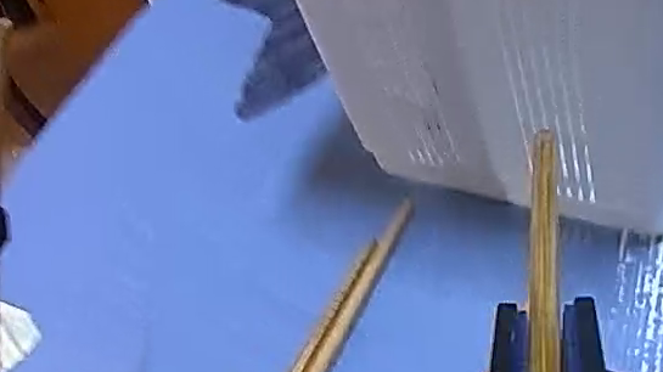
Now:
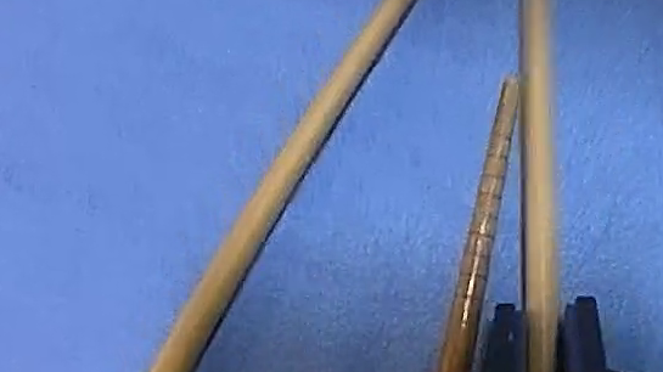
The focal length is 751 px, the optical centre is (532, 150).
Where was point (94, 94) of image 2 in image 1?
[236, 319]
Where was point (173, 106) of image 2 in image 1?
[286, 326]
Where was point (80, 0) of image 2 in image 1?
[225, 268]
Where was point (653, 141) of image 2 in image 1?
hidden
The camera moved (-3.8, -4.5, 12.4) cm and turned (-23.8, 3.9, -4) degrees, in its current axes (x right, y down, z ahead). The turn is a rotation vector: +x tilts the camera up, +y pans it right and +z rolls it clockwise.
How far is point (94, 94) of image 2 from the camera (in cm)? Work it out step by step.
Same point in image 1: (236, 319)
Lens distortion: too large to triangulate
Depth by eye ≈ 15.3 cm
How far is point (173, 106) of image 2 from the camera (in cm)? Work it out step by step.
Same point in image 1: (286, 326)
Lens distortion: too large to triangulate
Depth by eye ≈ 15.1 cm
